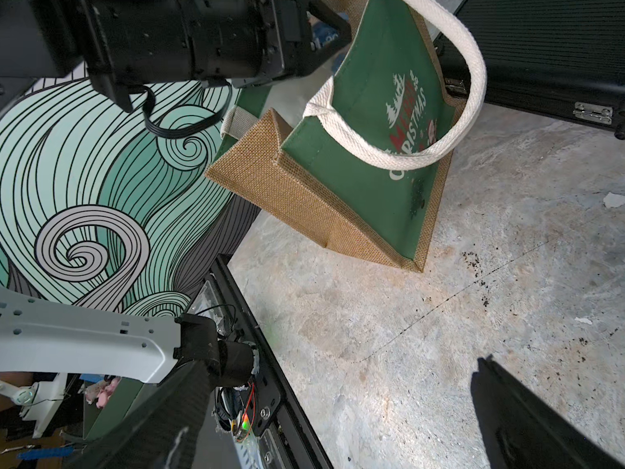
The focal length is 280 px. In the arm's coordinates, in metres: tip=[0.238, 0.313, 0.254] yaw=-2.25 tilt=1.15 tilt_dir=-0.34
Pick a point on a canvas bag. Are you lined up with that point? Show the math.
Canvas bag: pixel (357, 195)
Where the gripper would land, going straight down: (492, 402)
Offset right in the image ≈ -0.046 m
Offset up in the image ≈ 0.158 m
Image right, in the arm's axes = (cos(yaw), sin(yaw)) = (cos(-2.25), sin(-2.25)) = (-0.628, -0.778)
Image up, in the arm's axes = (-sin(yaw), cos(yaw)) = (0.778, -0.628)
Move = offset right × image right + offset up × image up = -0.046 × (-0.628, -0.778) + 0.158 × (0.778, -0.628) = (0.152, -0.063) m
Target = tip + move = (0.238, 0.313) + (0.152, -0.063) = (0.390, 0.250) m
Length of the move = √(0.152² + (-0.063)²) = 0.165 m
Lined up (within 0.02 m)? 0.165 ≥ 0.02, so no
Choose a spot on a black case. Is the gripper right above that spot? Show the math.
Black case: pixel (601, 49)
Where the gripper would land, going straight down: (492, 402)
Offset right in the image ≈ 0.188 m
Offset up in the image ≈ 0.267 m
Image right, in the arm's axes = (cos(yaw), sin(yaw)) = (cos(-2.25), sin(-2.25)) = (-0.628, -0.778)
Image up, in the arm's axes = (-sin(yaw), cos(yaw)) = (0.778, -0.628)
Move = offset right × image right + offset up × image up = 0.188 × (-0.628, -0.778) + 0.267 × (0.778, -0.628) = (0.090, -0.314) m
Target = tip + move = (0.238, 0.313) + (0.090, -0.314) = (0.328, -0.001) m
Length of the move = √(0.090² + (-0.314)²) = 0.327 m
Lined up (within 0.02 m)? 0.327 ≥ 0.02, so no
